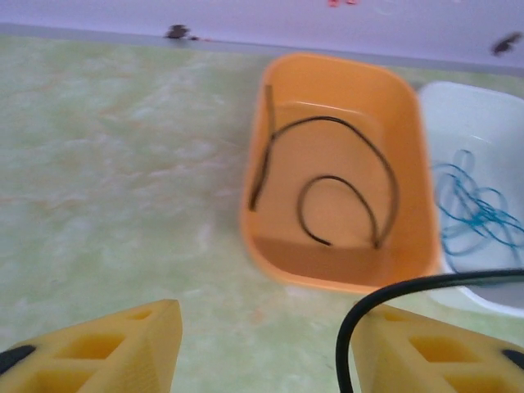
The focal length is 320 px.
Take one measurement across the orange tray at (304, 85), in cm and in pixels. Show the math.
Actual span: about 16.2 cm
Edges: (248, 160), (431, 188)
Apparent span = sqrt((431 - 248)^2 + (188 - 160)^2) = 185 px
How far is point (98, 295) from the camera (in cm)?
26.9
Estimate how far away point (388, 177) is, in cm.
35.0
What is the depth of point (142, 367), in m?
0.07
